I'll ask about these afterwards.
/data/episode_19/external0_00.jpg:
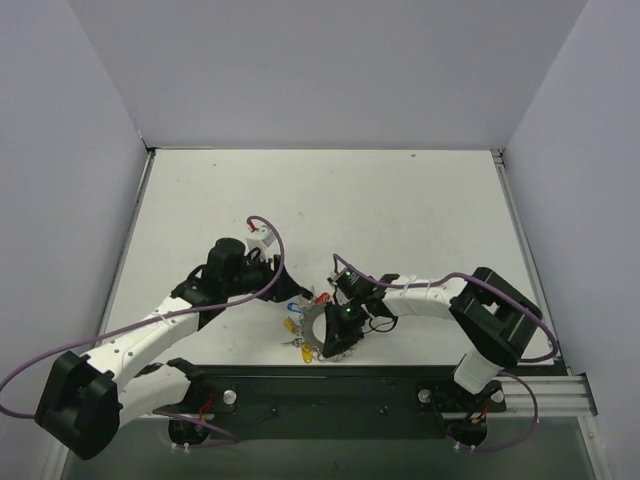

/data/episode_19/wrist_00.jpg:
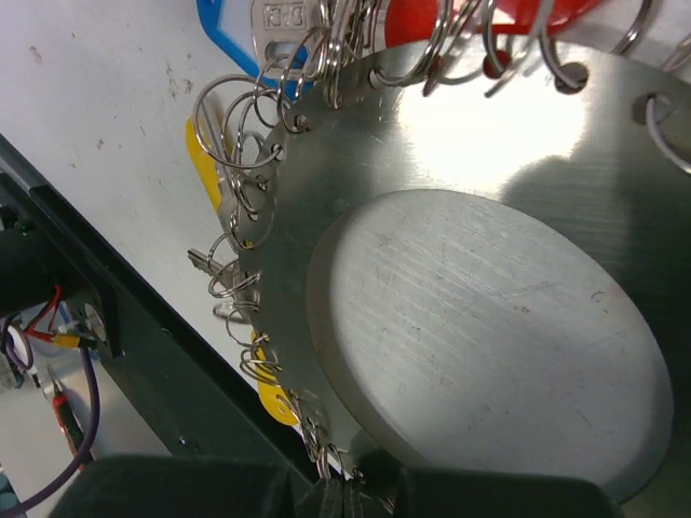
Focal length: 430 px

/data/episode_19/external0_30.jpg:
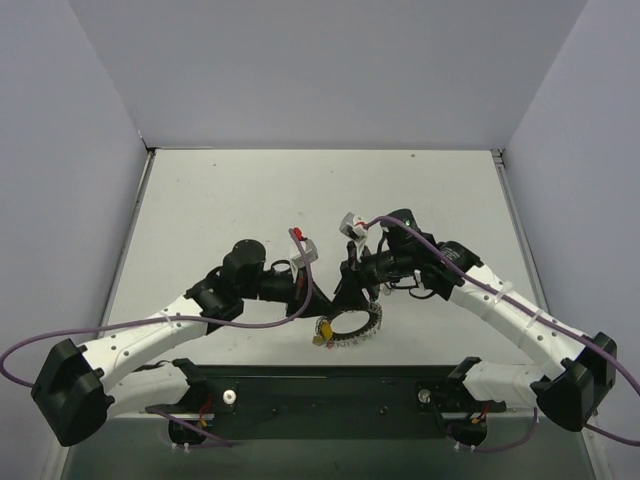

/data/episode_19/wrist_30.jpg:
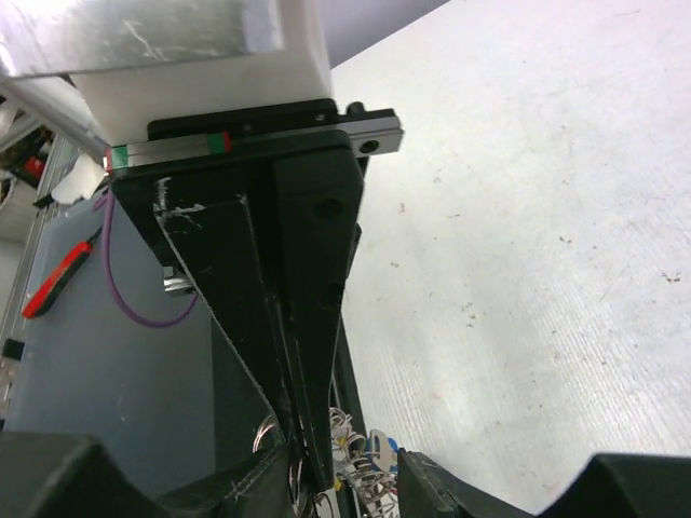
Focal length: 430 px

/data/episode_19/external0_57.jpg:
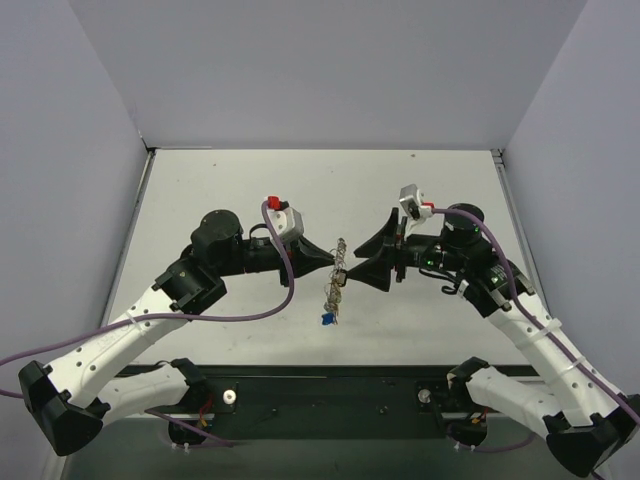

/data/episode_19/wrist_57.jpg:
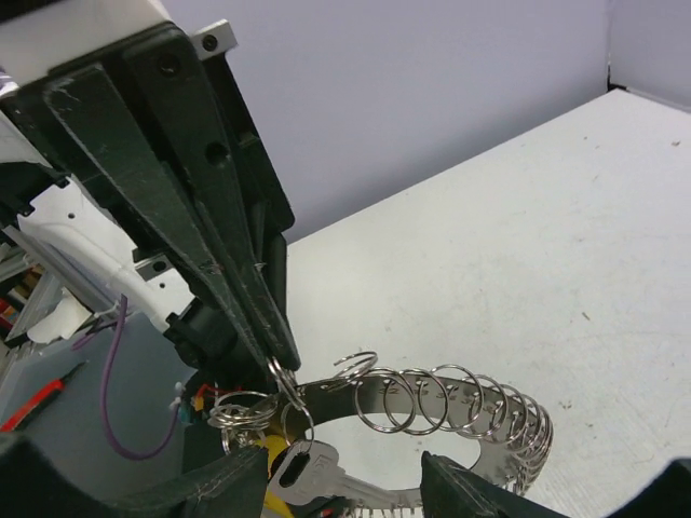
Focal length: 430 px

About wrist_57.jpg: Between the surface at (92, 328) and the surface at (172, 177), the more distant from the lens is the surface at (92, 328).
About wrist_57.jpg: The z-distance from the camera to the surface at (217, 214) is 14.4 centimeters.
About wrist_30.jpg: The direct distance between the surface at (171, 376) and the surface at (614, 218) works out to 46.4 centimeters.
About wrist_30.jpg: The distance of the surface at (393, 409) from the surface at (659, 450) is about 18.1 centimeters.
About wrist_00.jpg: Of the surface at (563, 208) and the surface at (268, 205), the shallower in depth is the surface at (563, 208).
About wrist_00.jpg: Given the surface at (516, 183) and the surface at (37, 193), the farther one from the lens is the surface at (37, 193).
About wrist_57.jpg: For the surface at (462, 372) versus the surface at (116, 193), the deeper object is the surface at (462, 372).
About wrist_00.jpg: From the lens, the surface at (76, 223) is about 27.2 centimeters away.
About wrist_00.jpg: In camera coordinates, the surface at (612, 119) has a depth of 7.1 centimeters.
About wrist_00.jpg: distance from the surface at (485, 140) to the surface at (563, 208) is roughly 2.0 centimeters
